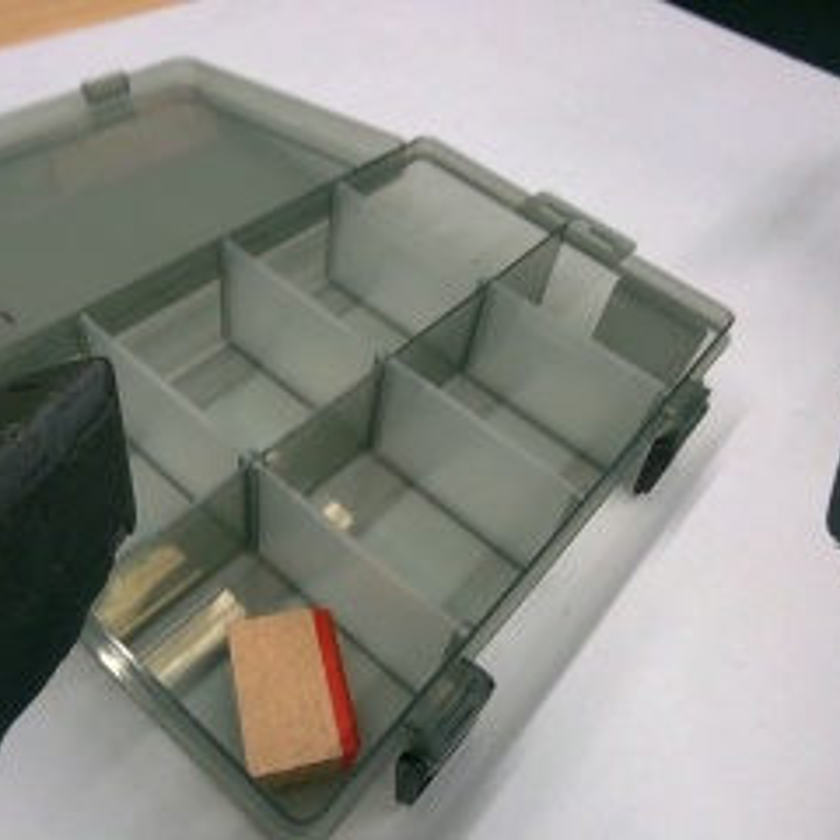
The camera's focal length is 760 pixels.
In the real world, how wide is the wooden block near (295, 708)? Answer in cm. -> ~2.3 centimetres
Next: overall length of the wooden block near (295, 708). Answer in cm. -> ~3.7 centimetres
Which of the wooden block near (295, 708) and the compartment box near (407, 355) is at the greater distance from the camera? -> The compartment box
